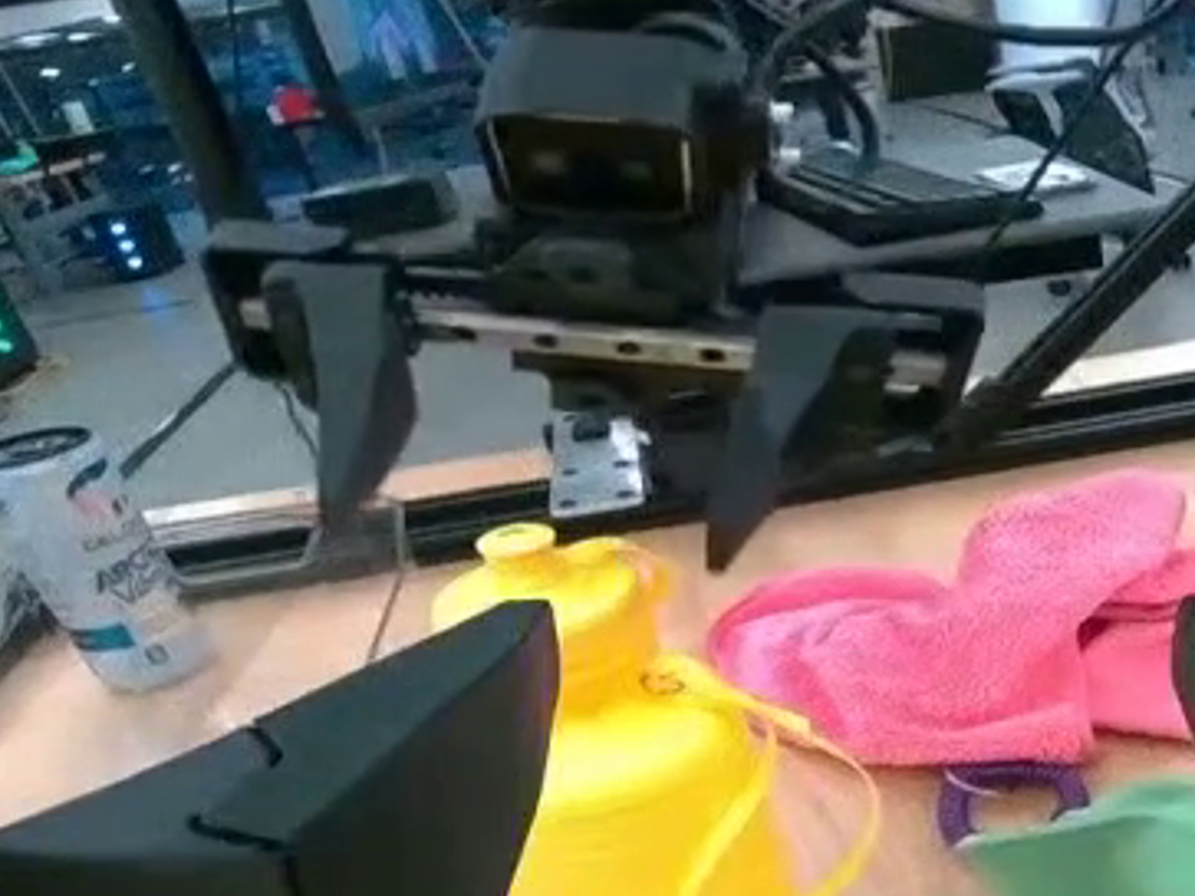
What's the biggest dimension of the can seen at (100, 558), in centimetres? 13.7 cm.
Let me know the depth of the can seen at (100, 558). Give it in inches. 19.2 in.
